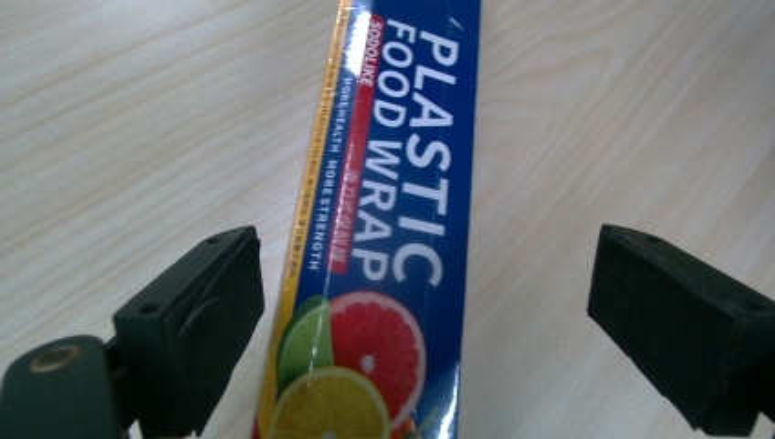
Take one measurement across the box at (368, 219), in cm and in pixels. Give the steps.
True size ≈ 4.9 cm
Edge pixels: (294, 215), (469, 225)
Apparent size = √((469 - 294)² + (225 - 215)²) = 175 px
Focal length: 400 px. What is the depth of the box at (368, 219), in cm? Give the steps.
Distance = focal length × true size / apparent size = 400 × 4.9 / 175 = 11.2 cm
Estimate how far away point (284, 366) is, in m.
0.09
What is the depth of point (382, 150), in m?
0.11
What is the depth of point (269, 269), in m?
0.15
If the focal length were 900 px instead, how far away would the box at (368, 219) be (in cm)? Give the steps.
Distance = focal length × true size / apparent size = 900 × 4.9 / 175 = 25.2 cm
